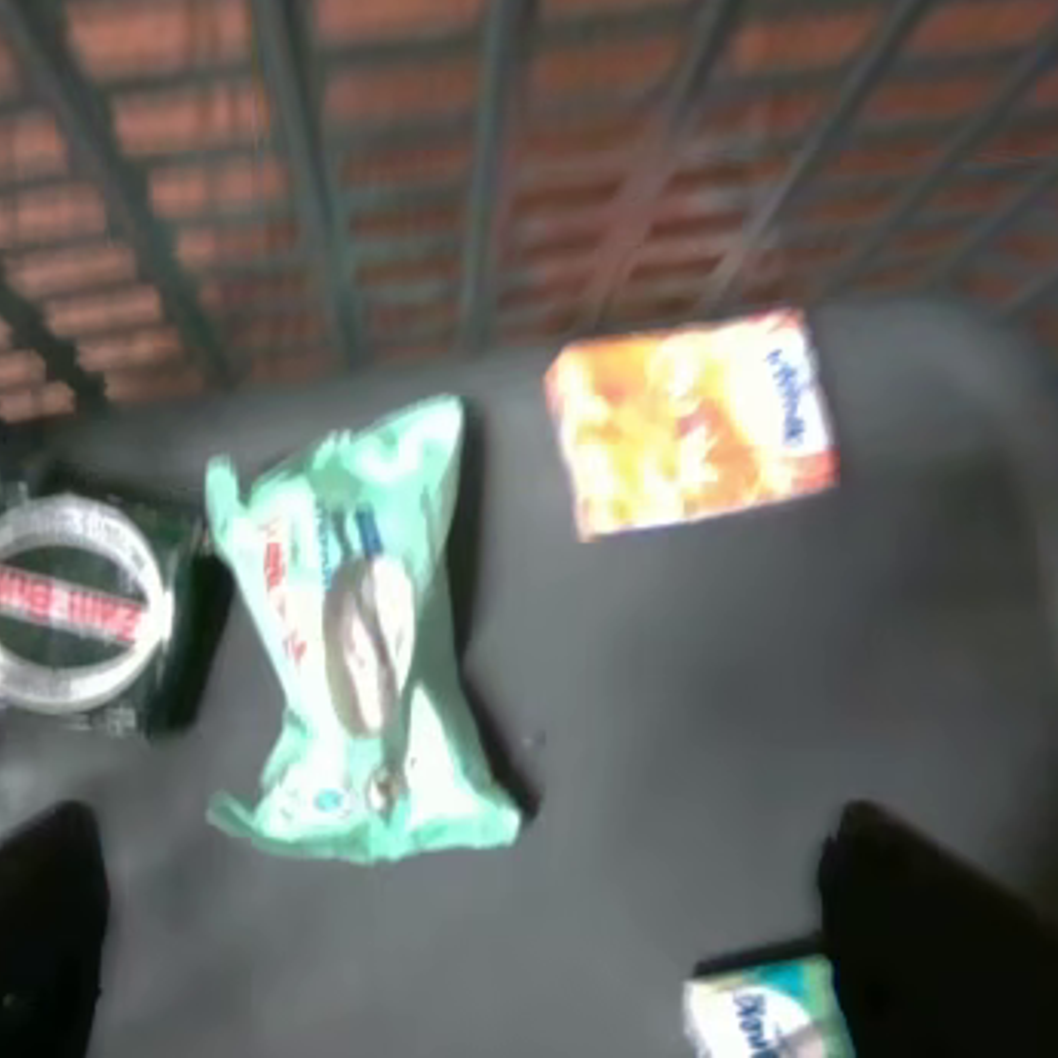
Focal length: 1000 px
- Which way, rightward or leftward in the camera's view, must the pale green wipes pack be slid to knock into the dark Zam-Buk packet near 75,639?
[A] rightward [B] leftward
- B
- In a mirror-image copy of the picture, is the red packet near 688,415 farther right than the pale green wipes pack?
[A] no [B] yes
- A
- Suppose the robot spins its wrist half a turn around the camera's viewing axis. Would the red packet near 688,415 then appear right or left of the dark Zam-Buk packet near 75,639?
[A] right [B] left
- B
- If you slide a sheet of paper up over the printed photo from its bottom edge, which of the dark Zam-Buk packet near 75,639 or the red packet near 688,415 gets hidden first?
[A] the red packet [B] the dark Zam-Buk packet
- B
